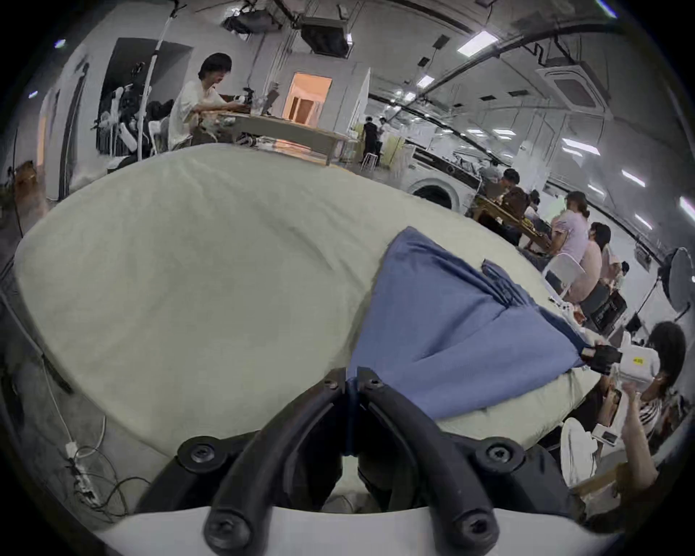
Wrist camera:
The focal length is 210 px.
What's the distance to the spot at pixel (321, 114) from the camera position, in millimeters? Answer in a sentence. Along the camera's viewing axis, the spot at pixel (321, 114) is 4611 millimeters out.
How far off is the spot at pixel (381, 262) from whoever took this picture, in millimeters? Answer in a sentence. Seen from the camera, the spot at pixel (381, 262) lies at a depth of 311 millimeters.
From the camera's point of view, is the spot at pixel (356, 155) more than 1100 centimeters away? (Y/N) N
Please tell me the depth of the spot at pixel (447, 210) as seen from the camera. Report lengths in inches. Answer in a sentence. Seen from the camera, the spot at pixel (447, 210) lies at a depth of 41.2 inches.
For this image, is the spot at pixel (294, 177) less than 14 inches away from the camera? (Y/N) N
